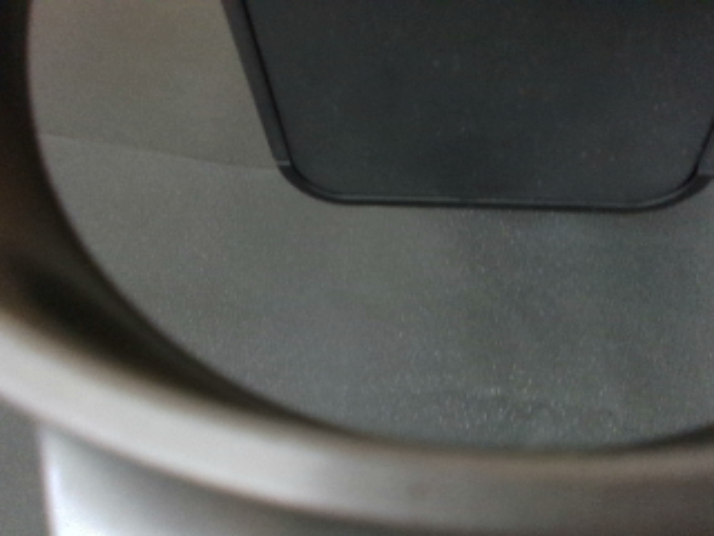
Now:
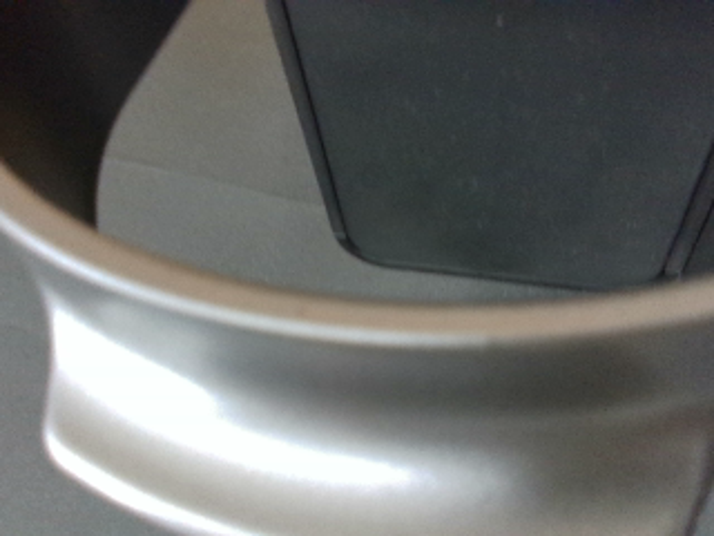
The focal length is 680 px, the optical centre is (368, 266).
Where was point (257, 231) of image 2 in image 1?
[189, 201]
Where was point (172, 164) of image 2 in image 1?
[84, 133]
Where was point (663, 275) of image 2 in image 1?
[696, 177]
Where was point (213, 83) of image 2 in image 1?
[128, 44]
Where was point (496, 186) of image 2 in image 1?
[486, 65]
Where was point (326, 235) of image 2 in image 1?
[271, 201]
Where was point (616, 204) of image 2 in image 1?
[642, 77]
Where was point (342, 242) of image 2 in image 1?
[287, 172]
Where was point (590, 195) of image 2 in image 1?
[608, 67]
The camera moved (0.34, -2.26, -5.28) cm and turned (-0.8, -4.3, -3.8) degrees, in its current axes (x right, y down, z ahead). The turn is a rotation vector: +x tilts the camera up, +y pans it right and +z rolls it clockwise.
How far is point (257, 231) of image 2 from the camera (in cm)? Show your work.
Match in image 1: (189, 201)
Lens distortion: small
Without the rotation = (189, 201) rotated by (0.8, 4.3, 3.8) degrees = (247, 183)
Parallax in y = 183 - 231 = -48 px
Pixels from centre = 183 - 266 = -83 px
Depth = (focal length * move down - pixels from centre * move ahead) / parallax = (680 * (-2.26) - (-83) * (-5.28)) / (-48) = (-1536.8 - 438.24) / (-48) = -1975.04 / (-48) = 41.1 cm
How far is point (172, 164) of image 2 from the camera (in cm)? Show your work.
Match in image 1: (84, 133)
Lens distortion: small
Without the rotation = (84, 133) rotated by (0.8, 4.3, 3.8) degrees = (151, 110)
Parallax in y = 110 - 164 = -54 px
Pixels from centre = 110 - 266 = -156 px
Depth = (focal length * move down - pixels from centre * move ahead) / parallax = (680 * (-2.26) - (-156) * (-5.28)) / (-54) = (-1536.8 - 823.68) / (-54) = -2360.48 / (-54) = 43.7 cm
